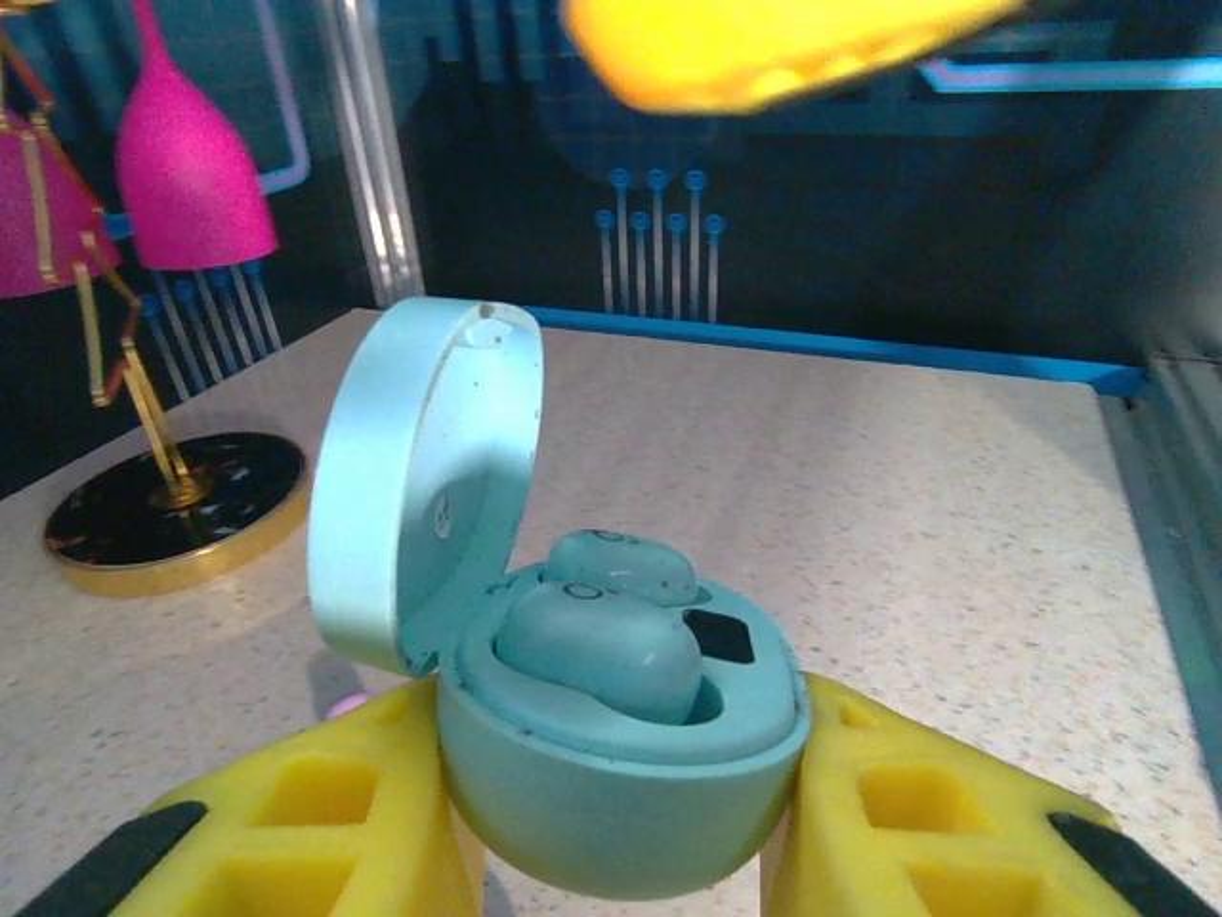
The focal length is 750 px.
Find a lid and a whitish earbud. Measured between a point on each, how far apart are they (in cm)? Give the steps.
Lid: pixel (405, 476), depth ≈ 6.0 cm
Whitish earbud: pixel (613, 648), depth ≈ 7.1 cm
Difference in the image plane ≈ 2.4 cm
Depth difference = 7.1 - 6.0 = 1.1 cm
Total distance = √(difference in the image plane² + depth difference²) = √(2.4² + 1.1²) = 2.6 cm
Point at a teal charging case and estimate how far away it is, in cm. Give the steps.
Location: (625, 707)
Edges: (345, 376), (736, 868)
Size in pixels = √((736 - 345)² + (868 - 376)²) = 628 px
Actual size ≈ 5.7 cm
Depth = focal length · actual size / size in pixels = 750 · 5.7 / 628 = 6.8 cm
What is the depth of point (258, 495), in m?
0.461
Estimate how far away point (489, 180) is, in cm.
75.0
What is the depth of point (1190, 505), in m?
0.446
